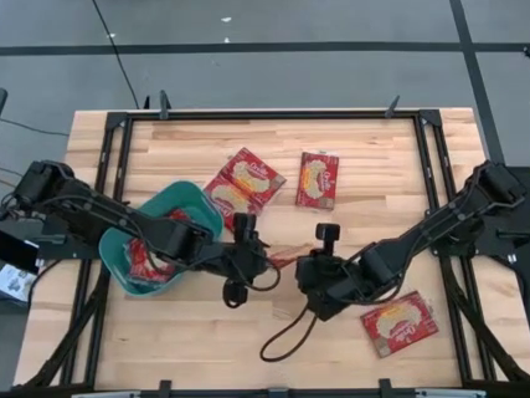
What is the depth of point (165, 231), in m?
0.683
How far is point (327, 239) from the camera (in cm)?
79.8
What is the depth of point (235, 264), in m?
0.679
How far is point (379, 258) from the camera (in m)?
0.667
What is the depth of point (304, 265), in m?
0.752
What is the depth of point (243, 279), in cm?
79.5
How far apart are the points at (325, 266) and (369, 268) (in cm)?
11.1
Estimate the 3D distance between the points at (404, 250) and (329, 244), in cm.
18.3
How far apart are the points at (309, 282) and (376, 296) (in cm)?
13.6
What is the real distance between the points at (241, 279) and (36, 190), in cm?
40.5
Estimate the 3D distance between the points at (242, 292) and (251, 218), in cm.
14.8
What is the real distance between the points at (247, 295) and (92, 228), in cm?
38.6
